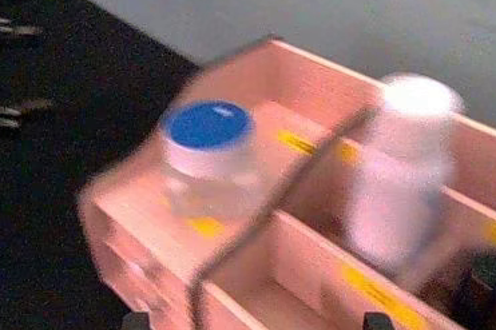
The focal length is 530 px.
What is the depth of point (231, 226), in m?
0.33
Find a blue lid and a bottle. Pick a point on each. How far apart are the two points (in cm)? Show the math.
Blue lid: pixel (203, 124), depth ≈ 31.1 cm
Bottle: pixel (405, 167), depth ≈ 24.0 cm
Offset across the image ≈ 9.9 cm
Depth offset = 31.1 - 24.0 = 7.1 cm
Distance = √(offset across the image² + depth offset²) = √(9.9² + 7.1²) = 12.2 cm
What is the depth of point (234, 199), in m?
0.33
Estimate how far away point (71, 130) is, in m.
0.56
